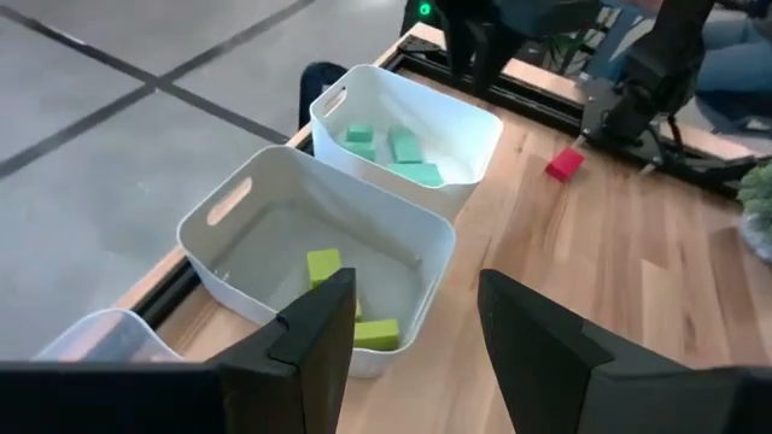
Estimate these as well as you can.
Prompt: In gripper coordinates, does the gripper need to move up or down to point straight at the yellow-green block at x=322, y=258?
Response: down

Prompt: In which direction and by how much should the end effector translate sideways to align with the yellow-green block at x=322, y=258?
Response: 7.1 centimetres left

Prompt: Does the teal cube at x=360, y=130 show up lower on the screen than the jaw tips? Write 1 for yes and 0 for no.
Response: 0

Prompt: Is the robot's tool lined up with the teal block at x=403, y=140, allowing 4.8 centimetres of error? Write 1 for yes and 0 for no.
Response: 1

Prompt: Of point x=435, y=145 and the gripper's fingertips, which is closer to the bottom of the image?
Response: the gripper's fingertips

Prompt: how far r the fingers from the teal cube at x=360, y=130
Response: 39.4 centimetres

